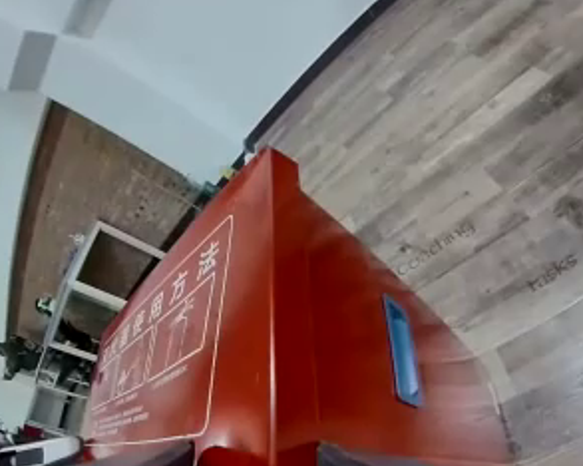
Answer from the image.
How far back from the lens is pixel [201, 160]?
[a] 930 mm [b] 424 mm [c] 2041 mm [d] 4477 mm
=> c
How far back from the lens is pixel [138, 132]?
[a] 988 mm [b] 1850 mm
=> b
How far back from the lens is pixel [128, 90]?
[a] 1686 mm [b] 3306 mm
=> a
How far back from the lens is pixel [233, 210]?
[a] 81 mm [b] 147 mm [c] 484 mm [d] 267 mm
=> b
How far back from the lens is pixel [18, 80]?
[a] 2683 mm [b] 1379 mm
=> b
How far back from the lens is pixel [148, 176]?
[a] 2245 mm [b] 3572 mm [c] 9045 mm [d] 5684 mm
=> a
